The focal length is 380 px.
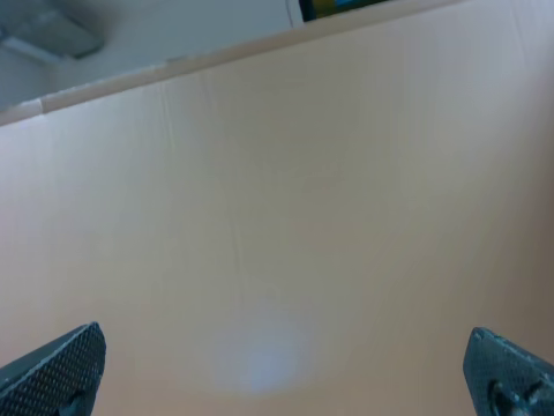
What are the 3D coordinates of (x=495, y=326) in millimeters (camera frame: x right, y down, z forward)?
(365, 197, 612)

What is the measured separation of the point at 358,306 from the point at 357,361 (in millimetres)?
97

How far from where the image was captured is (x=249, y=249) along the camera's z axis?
0.697 metres

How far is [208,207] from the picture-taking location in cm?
71.3

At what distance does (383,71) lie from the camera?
0.641m

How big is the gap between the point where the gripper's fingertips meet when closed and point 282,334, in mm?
625

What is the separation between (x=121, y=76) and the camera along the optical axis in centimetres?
75.0

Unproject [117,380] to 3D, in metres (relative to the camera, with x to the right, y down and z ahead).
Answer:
(-0.323, 0.350, 0.762)

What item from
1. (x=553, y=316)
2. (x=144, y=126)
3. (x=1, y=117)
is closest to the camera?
(x=553, y=316)

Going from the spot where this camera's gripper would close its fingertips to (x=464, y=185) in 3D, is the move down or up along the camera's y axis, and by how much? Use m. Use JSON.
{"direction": "up", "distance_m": 0.072}

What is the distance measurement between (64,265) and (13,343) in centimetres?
21.8

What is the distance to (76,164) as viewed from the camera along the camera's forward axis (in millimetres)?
770

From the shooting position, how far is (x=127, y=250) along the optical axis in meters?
0.749

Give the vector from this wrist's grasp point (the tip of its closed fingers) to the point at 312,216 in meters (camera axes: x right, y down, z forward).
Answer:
(0.062, -0.019, 0.577)

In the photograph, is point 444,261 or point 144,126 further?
point 144,126

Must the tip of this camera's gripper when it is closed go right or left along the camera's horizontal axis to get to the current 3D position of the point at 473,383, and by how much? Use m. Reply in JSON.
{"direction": "right", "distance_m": 0.045}

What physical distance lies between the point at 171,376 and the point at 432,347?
0.492 meters

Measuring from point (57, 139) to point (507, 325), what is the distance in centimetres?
91.8

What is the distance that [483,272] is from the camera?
0.615 m

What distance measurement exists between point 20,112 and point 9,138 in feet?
0.193

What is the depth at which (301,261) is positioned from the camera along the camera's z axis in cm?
67.7

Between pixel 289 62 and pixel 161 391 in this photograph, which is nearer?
pixel 289 62

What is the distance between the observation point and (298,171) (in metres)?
0.676

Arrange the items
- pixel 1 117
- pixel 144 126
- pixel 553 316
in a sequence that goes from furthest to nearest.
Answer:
pixel 1 117, pixel 144 126, pixel 553 316

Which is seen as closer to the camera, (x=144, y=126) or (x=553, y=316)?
(x=553, y=316)

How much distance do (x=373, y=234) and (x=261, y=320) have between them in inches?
10.23

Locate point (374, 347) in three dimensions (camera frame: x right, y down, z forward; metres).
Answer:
(0.172, 0.244, 0.653)
